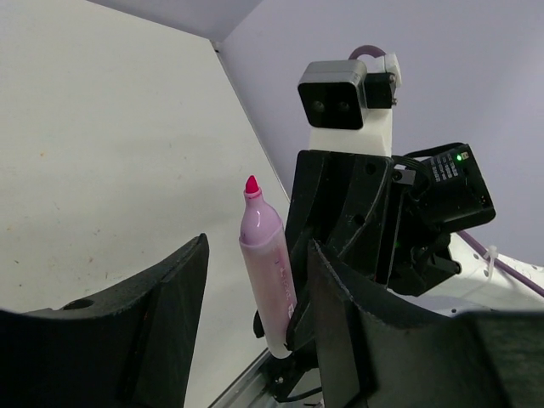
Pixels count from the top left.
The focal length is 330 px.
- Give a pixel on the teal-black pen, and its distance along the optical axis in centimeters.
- Not in this picture
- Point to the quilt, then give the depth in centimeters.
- No quilt visible
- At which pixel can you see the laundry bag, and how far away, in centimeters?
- Not in frame
